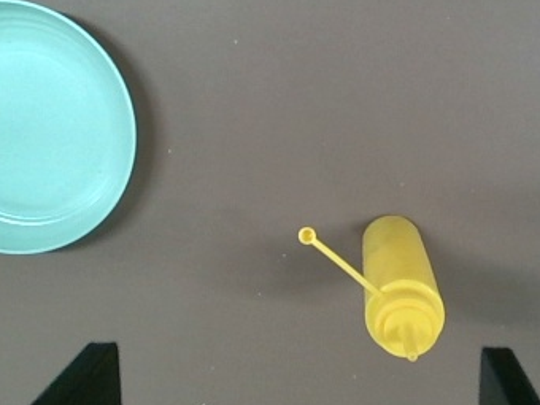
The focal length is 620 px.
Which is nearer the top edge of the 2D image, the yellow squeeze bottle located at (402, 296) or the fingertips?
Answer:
the yellow squeeze bottle located at (402, 296)
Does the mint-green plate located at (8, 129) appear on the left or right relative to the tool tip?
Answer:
left
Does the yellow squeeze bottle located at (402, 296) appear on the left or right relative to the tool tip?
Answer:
right
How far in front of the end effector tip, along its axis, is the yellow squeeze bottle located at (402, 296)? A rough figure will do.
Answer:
7 inches
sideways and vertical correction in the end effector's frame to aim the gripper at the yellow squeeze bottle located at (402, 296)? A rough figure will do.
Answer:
right 2 inches, then down 2 inches
